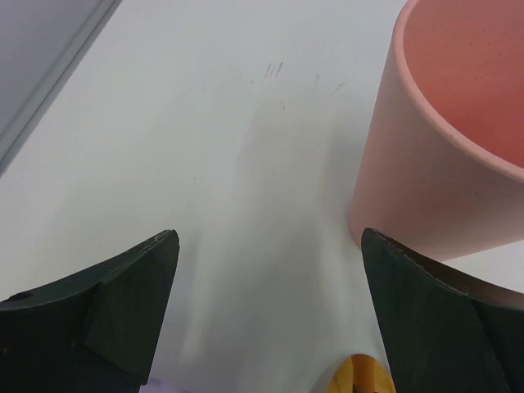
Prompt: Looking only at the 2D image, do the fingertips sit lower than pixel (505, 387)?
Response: No

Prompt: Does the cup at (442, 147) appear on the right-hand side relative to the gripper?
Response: Yes

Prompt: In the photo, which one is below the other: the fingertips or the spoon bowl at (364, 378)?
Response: The spoon bowl at (364, 378)

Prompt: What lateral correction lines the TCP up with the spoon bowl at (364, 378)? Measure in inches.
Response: 2.0 in to the right

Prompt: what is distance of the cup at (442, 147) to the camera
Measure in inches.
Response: About 3.3 in

